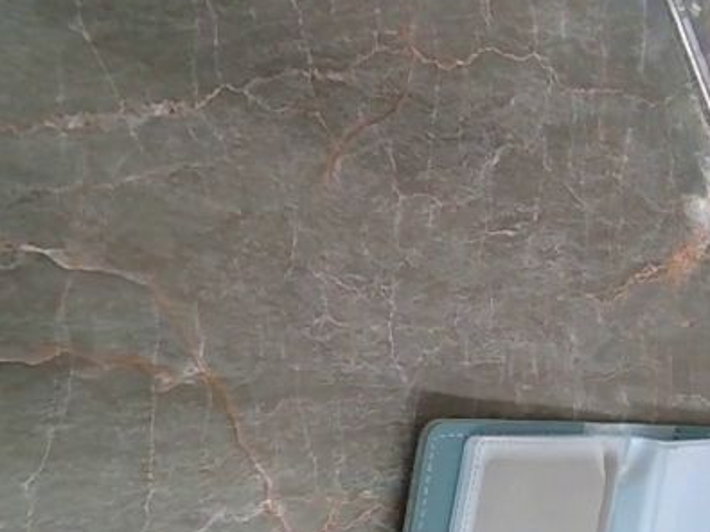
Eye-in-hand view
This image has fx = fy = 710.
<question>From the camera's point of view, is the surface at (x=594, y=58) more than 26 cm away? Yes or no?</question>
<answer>no</answer>
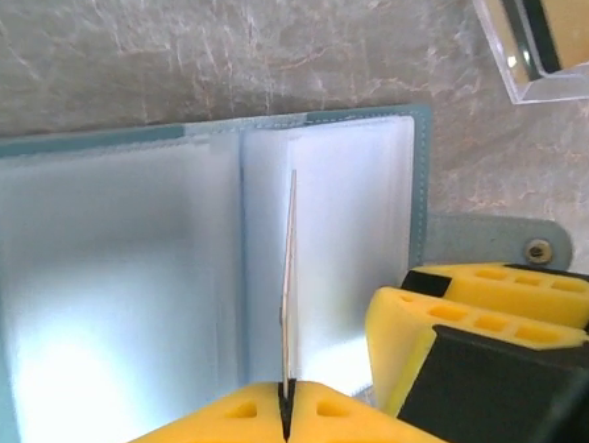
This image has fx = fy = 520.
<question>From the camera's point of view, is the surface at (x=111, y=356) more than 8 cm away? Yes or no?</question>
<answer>yes</answer>
